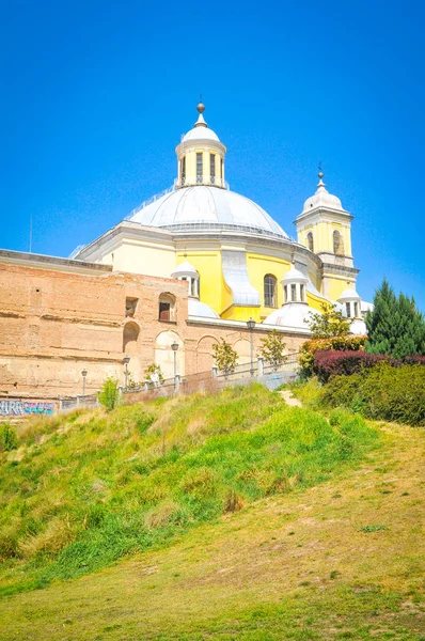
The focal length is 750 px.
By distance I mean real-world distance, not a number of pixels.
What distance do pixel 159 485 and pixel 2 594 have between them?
4205mm

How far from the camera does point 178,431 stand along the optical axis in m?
18.2

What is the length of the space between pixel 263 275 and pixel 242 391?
803 inches

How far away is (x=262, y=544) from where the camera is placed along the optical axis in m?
10.2

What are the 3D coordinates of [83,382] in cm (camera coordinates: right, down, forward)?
(-521, 253, 3044)

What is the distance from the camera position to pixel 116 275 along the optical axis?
33781 mm

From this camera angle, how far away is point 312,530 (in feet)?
33.3

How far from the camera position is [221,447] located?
16.0 m

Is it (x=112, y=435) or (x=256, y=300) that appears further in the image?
(x=256, y=300)

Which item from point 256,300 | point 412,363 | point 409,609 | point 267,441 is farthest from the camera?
point 256,300

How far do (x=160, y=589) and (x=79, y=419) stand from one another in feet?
48.4

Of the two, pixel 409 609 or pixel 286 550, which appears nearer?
pixel 409 609

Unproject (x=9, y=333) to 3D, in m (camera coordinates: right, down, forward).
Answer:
(-8.30, 0.54, 30.69)

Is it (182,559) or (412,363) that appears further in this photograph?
(412,363)

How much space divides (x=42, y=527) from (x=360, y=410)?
7465 mm

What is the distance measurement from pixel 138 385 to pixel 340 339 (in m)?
8.83

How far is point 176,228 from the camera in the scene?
41.1 meters

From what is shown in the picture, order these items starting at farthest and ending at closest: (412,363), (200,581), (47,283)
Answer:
1. (47,283)
2. (412,363)
3. (200,581)

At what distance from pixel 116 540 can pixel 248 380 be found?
34.9 feet

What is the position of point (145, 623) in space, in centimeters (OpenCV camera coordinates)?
(-66, 300, 746)

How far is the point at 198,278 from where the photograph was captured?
3900 centimetres

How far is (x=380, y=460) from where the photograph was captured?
522 inches

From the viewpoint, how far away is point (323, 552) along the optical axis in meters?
9.02
